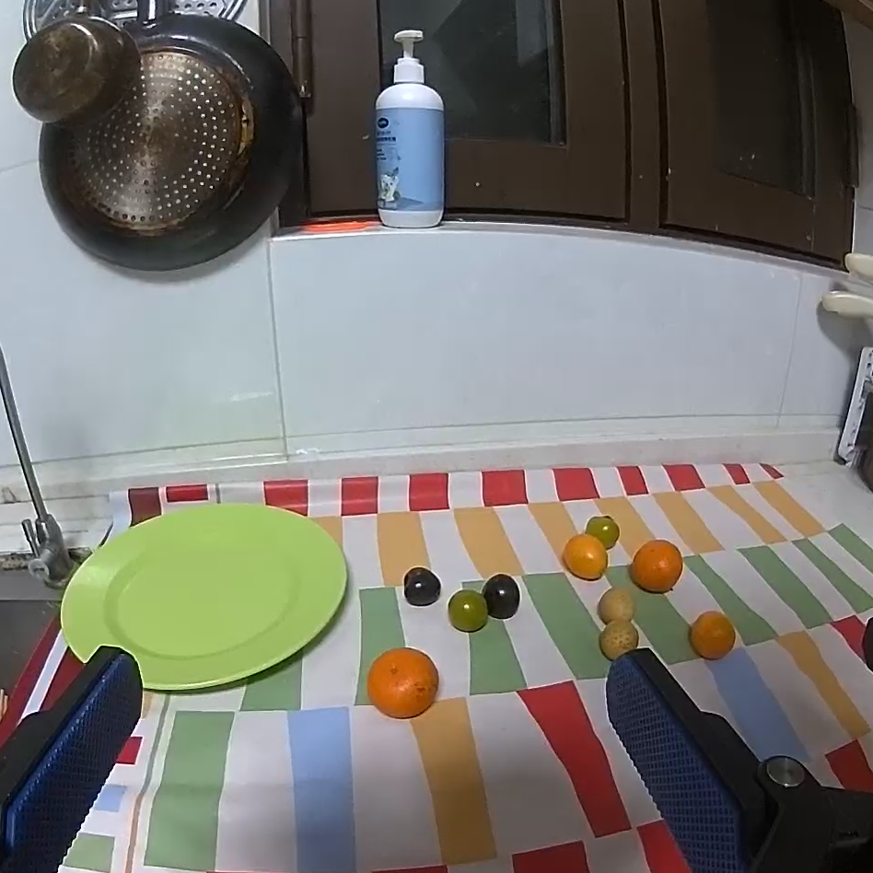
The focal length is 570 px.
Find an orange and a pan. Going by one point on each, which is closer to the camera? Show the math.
Orange: pixel (403, 673), depth ≈ 30.7 cm
Pan: pixel (183, 170), depth ≈ 36.7 cm
Depths: 30.7 < 36.7
Answer: orange
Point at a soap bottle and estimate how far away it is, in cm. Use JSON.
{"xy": [408, 109], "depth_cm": 40.0}
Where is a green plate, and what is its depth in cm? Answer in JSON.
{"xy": [208, 595], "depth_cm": 41.4}
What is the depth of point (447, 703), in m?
0.32
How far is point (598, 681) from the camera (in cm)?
32.5
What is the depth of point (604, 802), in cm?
24.8
